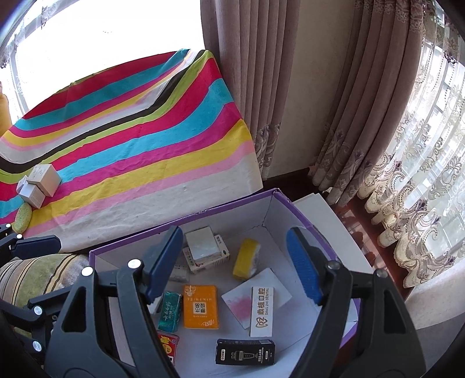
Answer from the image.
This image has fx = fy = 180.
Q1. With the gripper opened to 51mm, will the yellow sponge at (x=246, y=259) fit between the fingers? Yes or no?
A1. yes

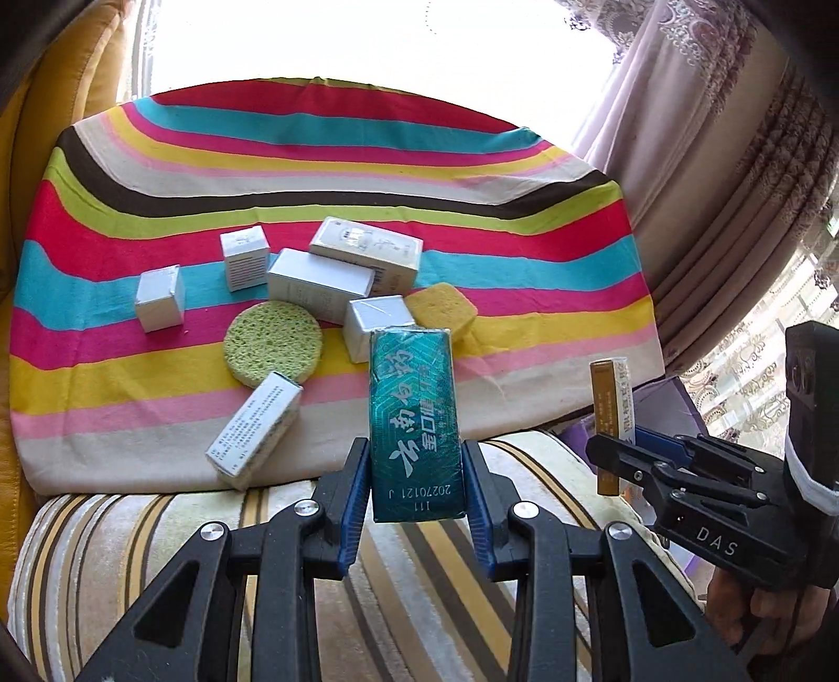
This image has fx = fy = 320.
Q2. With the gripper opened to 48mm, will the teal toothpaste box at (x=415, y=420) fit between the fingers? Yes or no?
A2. yes

